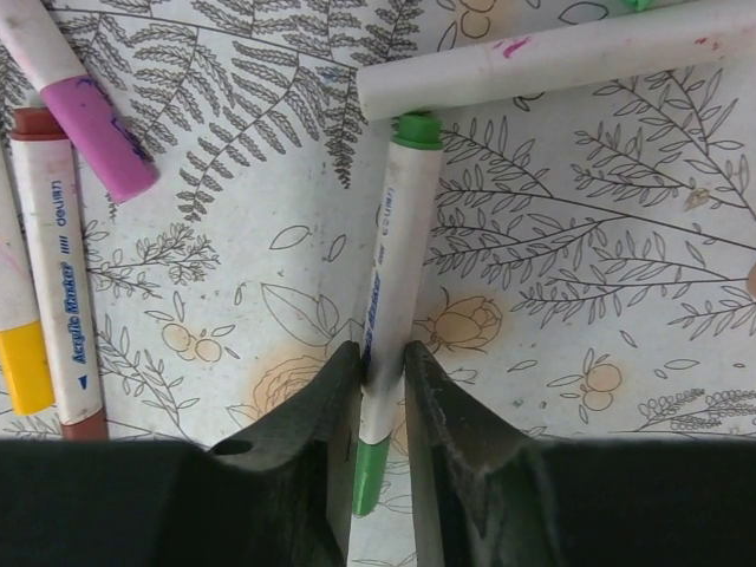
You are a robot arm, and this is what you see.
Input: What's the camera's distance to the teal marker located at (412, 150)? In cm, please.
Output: 11.7 cm
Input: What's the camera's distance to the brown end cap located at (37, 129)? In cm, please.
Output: 12.6 cm
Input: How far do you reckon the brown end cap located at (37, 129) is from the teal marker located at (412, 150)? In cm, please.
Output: 9.4 cm
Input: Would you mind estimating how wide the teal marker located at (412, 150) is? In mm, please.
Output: 12 mm
